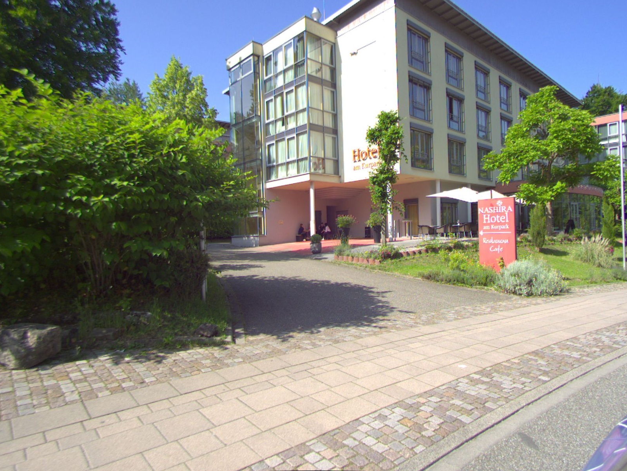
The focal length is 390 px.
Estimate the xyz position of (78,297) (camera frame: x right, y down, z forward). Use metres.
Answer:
(-3.40, 0.86, 5.69)

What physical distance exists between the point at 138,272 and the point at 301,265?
8.23 metres

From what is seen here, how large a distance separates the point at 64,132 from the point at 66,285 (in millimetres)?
2226

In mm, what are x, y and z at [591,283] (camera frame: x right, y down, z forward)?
(8564, 1436, 11884)

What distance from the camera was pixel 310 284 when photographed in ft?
32.6

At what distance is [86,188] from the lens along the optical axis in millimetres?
4483

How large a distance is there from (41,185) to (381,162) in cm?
1277

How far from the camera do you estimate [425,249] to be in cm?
1458

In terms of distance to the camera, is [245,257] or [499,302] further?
[245,257]

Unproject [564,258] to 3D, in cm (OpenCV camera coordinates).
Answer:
(1085, 96, 1671)

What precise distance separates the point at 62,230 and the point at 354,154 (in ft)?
64.8

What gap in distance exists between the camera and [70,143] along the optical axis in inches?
190

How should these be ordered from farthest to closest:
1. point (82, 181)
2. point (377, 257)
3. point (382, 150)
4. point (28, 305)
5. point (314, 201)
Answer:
point (314, 201) > point (382, 150) > point (377, 257) > point (28, 305) > point (82, 181)

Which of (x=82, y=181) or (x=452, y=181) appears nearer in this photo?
(x=82, y=181)

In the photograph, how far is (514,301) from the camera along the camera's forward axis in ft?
28.8

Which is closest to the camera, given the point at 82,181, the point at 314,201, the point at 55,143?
the point at 82,181

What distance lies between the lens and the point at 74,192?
452 cm

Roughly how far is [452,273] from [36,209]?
32.2ft

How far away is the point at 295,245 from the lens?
2353 cm

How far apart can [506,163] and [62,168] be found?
71.9ft

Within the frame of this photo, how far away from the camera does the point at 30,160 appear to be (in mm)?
4441

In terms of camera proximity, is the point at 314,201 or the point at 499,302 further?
the point at 314,201

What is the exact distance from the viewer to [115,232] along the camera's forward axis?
5.37 meters
